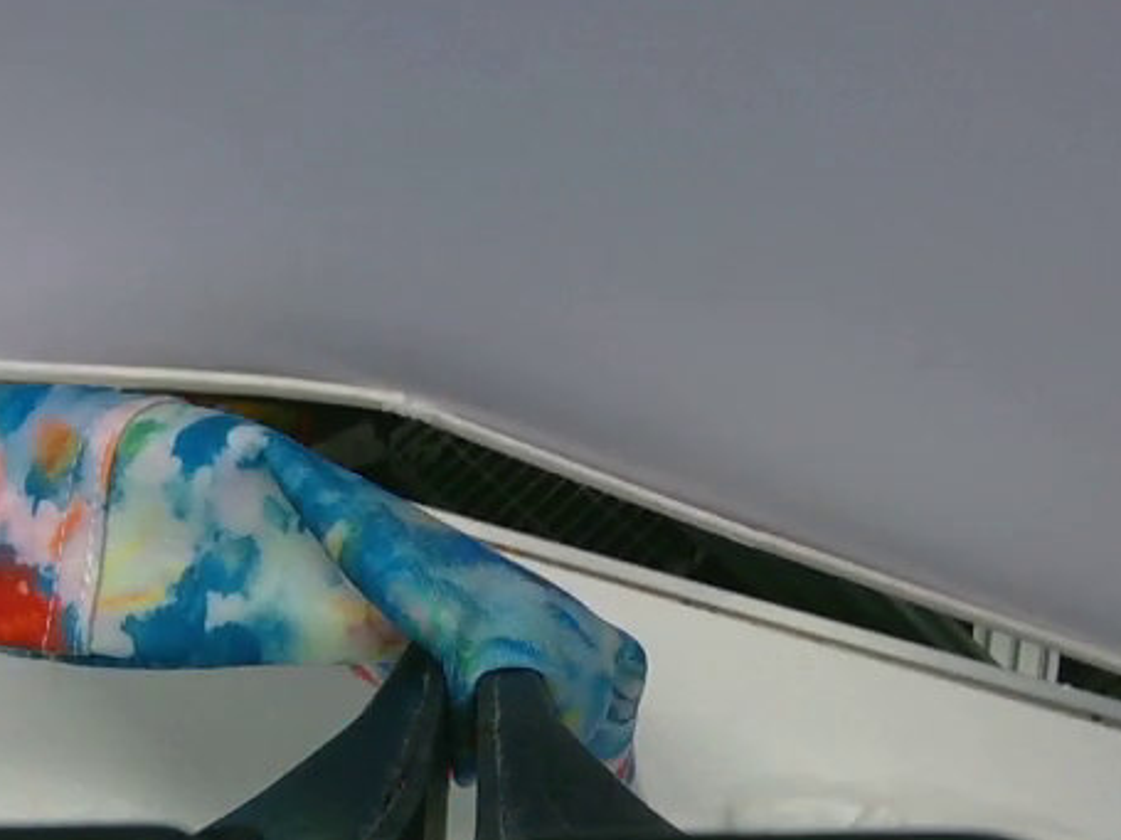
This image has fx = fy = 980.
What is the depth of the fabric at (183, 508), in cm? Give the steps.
Physical size ~ 3.9 cm
Edges: (158, 665), (200, 410)
Size in the image = sqrt((200 - 158)**2 + (665 - 410)**2) = 258 px
Distance from the camera = focal length * physical size / size in the image = 980 * 3.9 / 258 = 14.8 cm
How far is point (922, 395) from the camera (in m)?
0.383
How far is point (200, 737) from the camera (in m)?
0.505
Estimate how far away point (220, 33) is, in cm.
33.5
